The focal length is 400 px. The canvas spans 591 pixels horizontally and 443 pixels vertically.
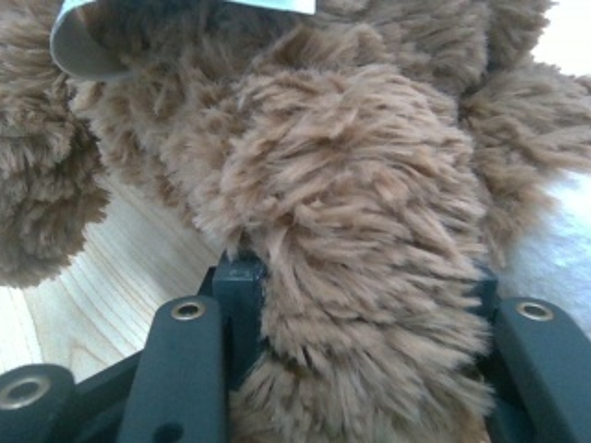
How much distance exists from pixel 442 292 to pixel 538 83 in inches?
2.35

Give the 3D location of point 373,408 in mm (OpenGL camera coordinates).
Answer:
(13, -31, -66)

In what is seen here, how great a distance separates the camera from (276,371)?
2.79 inches

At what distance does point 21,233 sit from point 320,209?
101mm

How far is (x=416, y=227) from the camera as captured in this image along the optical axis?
69 millimetres

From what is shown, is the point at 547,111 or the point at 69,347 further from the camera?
the point at 69,347

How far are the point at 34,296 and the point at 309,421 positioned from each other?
182mm

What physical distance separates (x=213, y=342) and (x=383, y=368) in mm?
28

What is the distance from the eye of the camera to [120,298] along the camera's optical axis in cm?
17.6

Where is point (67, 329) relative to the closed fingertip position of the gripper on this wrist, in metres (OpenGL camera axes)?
(-0.109, -0.040, -0.062)

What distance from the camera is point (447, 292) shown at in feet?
0.228

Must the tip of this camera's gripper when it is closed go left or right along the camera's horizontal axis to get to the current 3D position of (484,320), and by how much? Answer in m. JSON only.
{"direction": "right", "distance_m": 0.024}

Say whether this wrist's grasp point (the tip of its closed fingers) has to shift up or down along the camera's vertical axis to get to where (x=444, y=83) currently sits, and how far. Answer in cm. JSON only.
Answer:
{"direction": "up", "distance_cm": 3.7}

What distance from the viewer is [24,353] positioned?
6.80 inches

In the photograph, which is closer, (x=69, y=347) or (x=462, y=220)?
(x=462, y=220)

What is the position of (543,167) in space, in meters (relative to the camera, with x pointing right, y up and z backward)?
(0.056, 0.012, -0.089)

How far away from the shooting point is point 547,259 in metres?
0.087

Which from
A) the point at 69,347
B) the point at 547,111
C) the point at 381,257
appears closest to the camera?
the point at 381,257

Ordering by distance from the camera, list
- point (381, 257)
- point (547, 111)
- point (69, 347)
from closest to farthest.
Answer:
point (381, 257), point (547, 111), point (69, 347)

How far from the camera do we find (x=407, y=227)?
0.070m

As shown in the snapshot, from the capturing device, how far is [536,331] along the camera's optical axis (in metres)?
0.065

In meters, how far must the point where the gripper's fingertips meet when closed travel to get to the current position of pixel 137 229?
0.128

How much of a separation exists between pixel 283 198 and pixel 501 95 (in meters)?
0.060

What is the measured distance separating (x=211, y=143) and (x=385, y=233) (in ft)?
0.125

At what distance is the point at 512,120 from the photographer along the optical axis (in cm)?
9.1

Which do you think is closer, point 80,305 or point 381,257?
point 381,257

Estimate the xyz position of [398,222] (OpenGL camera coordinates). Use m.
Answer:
(0.018, 0.000, -0.070)
